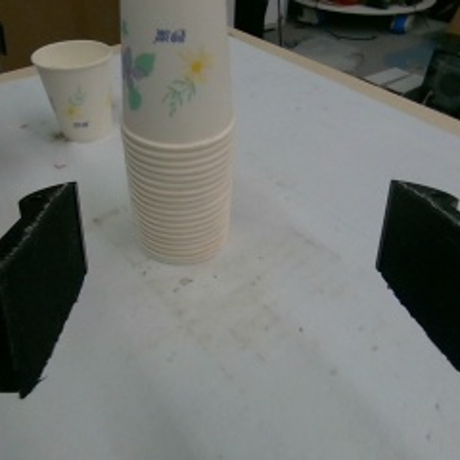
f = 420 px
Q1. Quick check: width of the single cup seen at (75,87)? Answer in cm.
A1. 6.0 centimetres

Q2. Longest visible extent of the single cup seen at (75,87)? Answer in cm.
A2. 9.9 centimetres

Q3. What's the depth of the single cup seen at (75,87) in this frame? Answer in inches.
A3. 15.0 inches

